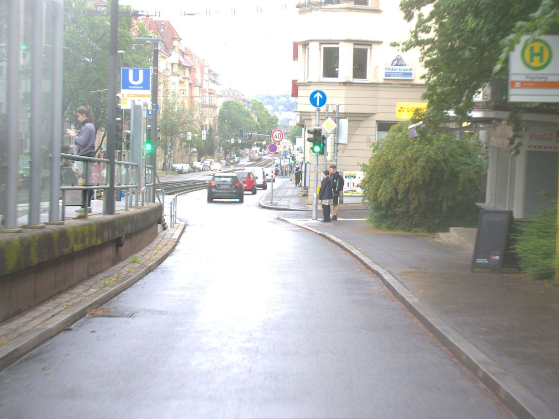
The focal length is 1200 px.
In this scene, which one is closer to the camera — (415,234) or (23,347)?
(23,347)

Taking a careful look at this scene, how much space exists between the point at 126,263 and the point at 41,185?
6015mm

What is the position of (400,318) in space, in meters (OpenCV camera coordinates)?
(1.37, 1.23, 13.57)

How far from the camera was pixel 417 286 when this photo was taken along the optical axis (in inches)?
656

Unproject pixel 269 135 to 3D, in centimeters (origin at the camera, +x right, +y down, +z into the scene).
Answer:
(-45, -329, 5351)

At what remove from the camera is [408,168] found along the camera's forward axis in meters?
31.8

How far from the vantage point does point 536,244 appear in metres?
18.0

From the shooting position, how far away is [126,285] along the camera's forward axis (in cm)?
1610

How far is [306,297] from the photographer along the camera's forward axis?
51.7 feet

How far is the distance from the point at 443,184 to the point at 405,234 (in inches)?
80.5

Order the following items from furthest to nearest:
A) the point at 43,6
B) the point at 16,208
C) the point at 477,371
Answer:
the point at 43,6, the point at 16,208, the point at 477,371

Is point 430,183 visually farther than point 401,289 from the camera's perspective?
Yes

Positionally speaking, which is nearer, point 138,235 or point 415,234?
point 138,235

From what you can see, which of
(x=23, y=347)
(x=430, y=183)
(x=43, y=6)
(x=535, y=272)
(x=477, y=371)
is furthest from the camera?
(x=430, y=183)

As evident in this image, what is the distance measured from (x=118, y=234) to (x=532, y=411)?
11.4m

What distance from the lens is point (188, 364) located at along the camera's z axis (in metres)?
9.87

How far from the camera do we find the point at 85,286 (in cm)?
1561

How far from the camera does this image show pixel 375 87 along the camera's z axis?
5132 centimetres

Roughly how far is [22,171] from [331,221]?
1027 inches

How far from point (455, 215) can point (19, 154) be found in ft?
70.5

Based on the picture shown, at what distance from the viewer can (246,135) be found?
5363 cm

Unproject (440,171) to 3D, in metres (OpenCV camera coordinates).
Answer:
(4.26, -0.99, 31.75)

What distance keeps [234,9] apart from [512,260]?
20.2m
